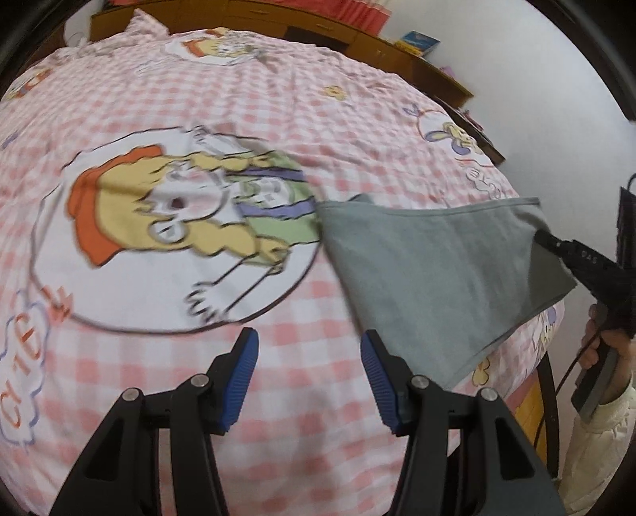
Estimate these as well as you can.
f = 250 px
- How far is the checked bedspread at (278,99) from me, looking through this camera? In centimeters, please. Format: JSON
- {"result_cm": 33.8}
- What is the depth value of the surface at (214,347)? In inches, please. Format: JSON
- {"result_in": 5.7}
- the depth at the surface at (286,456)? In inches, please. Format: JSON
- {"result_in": 5.0}
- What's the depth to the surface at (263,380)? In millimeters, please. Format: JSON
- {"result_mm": 146}
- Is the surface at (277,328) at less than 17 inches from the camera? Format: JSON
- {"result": true}
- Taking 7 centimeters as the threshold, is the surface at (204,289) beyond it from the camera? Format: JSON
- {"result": true}
